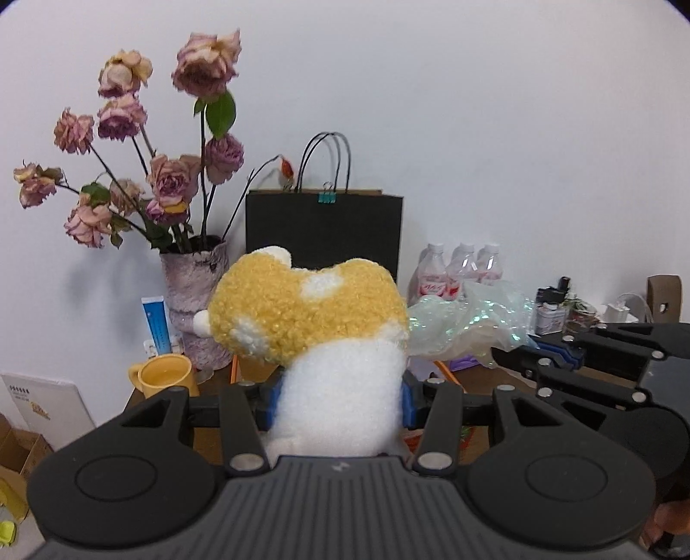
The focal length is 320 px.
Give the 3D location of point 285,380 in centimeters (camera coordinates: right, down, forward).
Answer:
(-2.2, 3.5, 11.9)

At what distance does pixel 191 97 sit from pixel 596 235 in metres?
1.097

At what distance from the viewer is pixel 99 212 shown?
33.1 centimetres

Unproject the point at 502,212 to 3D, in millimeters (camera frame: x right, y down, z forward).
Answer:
(370, -178, 668)

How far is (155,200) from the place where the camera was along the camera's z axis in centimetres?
35.9

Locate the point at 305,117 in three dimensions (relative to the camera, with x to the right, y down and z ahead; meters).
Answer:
(-0.068, -0.318, 0.535)

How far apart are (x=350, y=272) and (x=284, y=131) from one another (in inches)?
19.71

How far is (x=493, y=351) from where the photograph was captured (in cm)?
17.8

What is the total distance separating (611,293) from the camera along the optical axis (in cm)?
84.2

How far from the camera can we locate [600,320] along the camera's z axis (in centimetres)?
73.4

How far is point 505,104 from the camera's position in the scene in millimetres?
569

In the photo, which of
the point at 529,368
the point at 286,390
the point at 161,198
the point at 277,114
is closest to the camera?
the point at 286,390

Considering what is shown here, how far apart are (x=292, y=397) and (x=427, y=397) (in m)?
0.047

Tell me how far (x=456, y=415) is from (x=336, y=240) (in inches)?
17.76

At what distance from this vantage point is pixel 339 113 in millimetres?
540

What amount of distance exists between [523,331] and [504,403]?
11.1 centimetres

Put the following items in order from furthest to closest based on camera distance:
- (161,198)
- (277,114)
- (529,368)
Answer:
(277,114)
(161,198)
(529,368)

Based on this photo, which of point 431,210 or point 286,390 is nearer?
point 286,390

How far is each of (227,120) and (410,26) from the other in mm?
468

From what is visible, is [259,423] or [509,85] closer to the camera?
[259,423]

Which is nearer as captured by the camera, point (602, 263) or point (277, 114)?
point (277, 114)

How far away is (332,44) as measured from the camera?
0.482 meters

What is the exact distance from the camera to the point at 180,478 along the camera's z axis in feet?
0.163
